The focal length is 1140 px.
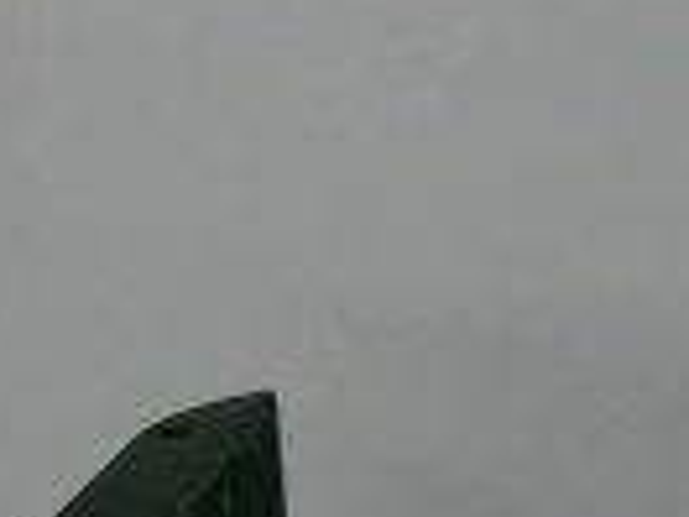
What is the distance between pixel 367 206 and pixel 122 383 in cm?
5.3

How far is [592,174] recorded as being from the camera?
0.206 m

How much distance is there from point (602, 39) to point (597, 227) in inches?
2.32

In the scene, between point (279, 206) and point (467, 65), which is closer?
point (279, 206)

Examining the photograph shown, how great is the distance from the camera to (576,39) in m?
0.238

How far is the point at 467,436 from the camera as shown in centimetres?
16.3

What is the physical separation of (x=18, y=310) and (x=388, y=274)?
0.184 feet

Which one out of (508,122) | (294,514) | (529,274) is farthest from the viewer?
(508,122)

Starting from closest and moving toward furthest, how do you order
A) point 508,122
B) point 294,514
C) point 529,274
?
point 294,514
point 529,274
point 508,122

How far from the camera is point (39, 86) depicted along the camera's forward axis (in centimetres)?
22.6

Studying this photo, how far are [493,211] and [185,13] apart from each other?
0.083 meters

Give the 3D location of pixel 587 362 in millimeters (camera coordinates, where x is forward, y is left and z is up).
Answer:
(172, -38, -16)

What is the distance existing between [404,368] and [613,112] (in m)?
0.077

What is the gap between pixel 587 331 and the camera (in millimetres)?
177

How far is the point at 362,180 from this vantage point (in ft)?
0.674

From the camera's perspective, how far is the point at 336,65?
9.08 inches

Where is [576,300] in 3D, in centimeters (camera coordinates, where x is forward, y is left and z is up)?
(18.3, -3.8, -0.7)

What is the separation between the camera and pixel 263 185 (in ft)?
0.672

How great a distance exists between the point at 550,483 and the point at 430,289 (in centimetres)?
4.2

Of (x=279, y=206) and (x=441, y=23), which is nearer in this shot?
(x=279, y=206)

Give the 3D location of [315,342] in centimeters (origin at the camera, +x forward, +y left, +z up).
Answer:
(17.8, 0.4, -1.3)

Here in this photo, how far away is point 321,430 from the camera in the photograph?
16.5cm

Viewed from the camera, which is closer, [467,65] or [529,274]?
[529,274]
